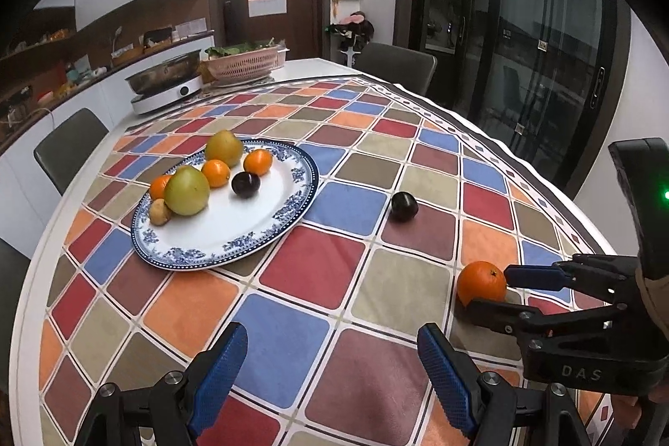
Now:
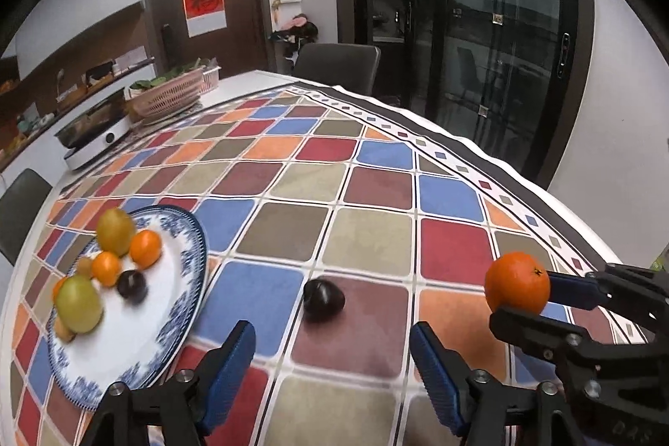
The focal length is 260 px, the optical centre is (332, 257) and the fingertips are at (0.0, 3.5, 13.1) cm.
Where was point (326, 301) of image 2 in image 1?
[408, 204]
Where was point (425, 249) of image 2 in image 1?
[466, 199]
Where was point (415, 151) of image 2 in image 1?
[460, 142]
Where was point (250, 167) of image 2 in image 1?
[335, 129]
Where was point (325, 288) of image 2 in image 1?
[407, 197]
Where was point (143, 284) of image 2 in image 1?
[258, 184]
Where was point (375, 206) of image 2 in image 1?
[432, 169]
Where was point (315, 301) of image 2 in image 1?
[400, 203]
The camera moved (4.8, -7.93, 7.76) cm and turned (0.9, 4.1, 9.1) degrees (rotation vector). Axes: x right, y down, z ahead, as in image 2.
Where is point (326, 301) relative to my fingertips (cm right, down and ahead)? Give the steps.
Same point in image 1: (408, 204)
Lens distortion: small
With the camera's turn undone = (408, 204) rotated by (-0.9, -4.1, -9.1) degrees = (379, 199)
Disparity in y = 199 - 301 = -102 px
Pixels from centre = 199 - 257 = -58 px
Depth = (focal length * move down - pixels from centre * move ahead) / disparity = (260 * (-7.93) - (-58) * 7.76) / (-102) = (-2061.8 - (-450.08)) / (-102) = -1611.72 / (-102) = 15.8 cm
Right of the camera = (x - centre x) * depth / focal length = (326 - 332) * 15.8 / 260 = -0.4 cm
Down from the camera = (y - centre y) * depth / focal length = (301 - 257) * 15.8 / 260 = 2.7 cm
Offset = (right, down, depth) - fingertips = (-0.4, 2.7, 15.8) - (0.0, 3.5, 13.1) = (-0.4, -0.8, 2.7) cm
Between the fingers? no
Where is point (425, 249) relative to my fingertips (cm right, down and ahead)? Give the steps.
Same point in image 1: (466, 199)
Lens distortion: too large to triangulate
Depth by eye ≈ 19.9 cm
Right of the camera ≈ 7.4 cm
Down from the camera ≈ -0.6 cm
Offset = (right, down, depth) - fingertips = (7.4, -0.6, 19.9) - (0.0, 3.5, 13.1) = (7.4, -4.1, 6.8) cm
Between the fingers? no
